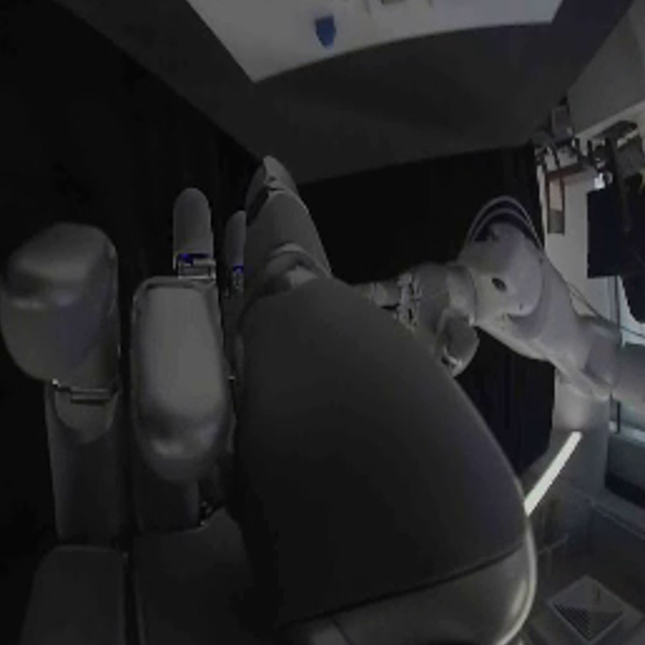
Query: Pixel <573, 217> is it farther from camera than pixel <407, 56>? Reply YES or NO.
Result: YES
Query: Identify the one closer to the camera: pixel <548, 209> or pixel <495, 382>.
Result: Pixel <495, 382> is closest.
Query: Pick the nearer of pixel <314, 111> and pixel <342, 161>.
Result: Pixel <314, 111> is the nearer one.
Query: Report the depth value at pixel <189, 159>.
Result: Pixel <189, 159> sits about 73.7 cm away.
